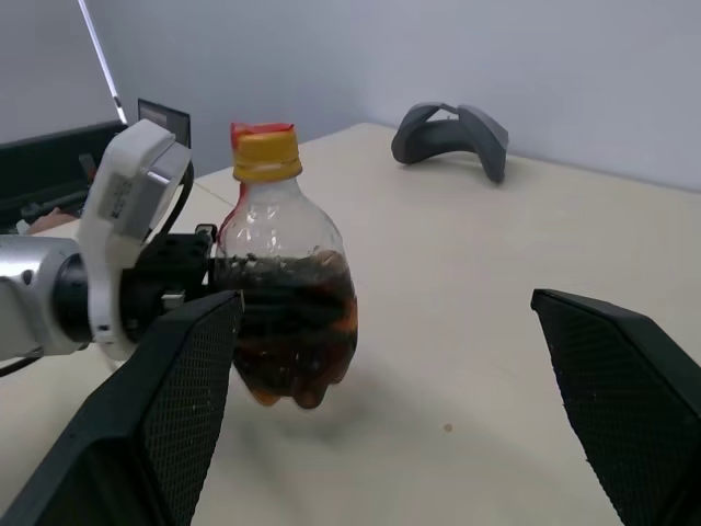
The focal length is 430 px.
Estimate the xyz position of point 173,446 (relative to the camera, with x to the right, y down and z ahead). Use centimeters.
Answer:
(-2.6, 2.8, 6.5)

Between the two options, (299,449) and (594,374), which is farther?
(299,449)

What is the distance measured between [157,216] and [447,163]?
20.27 inches

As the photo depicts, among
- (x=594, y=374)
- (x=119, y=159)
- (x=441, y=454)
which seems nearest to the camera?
(x=594, y=374)

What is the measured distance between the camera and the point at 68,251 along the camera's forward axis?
21.3cm

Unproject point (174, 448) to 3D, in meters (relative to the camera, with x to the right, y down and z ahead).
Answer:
(-0.026, 0.028, 0.065)

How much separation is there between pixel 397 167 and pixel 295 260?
1.570 ft

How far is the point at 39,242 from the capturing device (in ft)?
0.69

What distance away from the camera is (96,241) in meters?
0.18

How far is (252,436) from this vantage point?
0.922ft

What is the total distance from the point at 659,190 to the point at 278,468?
52.0cm

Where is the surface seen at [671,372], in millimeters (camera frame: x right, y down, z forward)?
(49, 16, 64)

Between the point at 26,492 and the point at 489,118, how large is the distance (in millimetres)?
553

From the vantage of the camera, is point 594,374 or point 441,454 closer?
point 594,374

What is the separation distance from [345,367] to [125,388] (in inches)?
7.07

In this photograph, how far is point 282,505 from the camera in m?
0.24

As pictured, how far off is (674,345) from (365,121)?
32.65 inches

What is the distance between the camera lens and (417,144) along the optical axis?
61.6 cm

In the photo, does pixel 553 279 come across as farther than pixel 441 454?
Yes

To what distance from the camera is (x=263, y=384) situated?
0.720 ft

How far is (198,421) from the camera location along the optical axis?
0.07 m

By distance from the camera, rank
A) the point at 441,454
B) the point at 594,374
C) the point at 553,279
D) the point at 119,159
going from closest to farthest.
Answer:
the point at 594,374, the point at 119,159, the point at 441,454, the point at 553,279

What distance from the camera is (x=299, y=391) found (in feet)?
0.73
